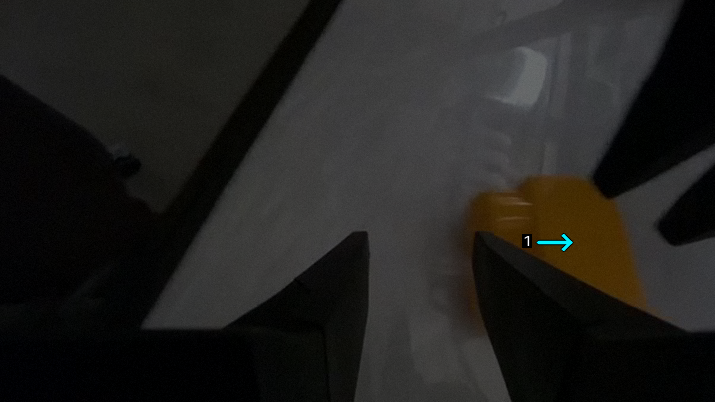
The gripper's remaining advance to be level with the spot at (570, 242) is 0.029m.
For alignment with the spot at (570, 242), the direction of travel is right.
